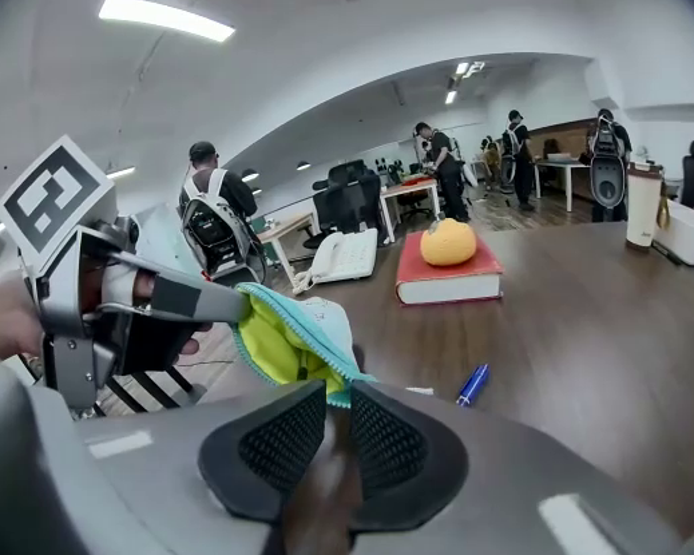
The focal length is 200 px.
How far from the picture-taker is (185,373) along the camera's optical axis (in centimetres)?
157.2

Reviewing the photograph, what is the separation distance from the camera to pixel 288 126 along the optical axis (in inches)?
99.84

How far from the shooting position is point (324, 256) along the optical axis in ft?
1.799

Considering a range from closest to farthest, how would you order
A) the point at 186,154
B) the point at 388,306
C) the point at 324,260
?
the point at 388,306 < the point at 324,260 < the point at 186,154

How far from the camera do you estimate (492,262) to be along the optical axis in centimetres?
28.9

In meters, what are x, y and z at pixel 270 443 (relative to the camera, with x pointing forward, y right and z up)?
(0.061, -0.029, -0.064)

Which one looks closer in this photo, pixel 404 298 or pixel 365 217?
pixel 404 298

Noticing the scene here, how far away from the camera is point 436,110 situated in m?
4.119

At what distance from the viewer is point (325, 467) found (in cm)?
14.8

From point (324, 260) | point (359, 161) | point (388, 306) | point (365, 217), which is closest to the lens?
point (388, 306)

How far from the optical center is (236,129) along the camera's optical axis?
8.247ft

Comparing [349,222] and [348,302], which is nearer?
[348,302]

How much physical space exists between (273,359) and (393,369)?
15.3 centimetres

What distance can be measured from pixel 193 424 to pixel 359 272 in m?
0.450

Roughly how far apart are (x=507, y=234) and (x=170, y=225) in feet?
19.291

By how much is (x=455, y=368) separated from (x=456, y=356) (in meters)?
0.019

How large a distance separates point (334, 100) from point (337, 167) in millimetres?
1665

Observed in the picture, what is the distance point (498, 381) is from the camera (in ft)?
0.568

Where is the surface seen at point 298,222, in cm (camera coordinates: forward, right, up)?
(258.5, -63.7, 73.4)

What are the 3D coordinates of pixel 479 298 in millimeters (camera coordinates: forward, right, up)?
(296, 217, -34)

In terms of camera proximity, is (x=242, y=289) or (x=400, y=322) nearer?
(x=242, y=289)

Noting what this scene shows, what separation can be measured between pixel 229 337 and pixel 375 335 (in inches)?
87.62

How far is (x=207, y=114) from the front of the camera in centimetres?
233.9
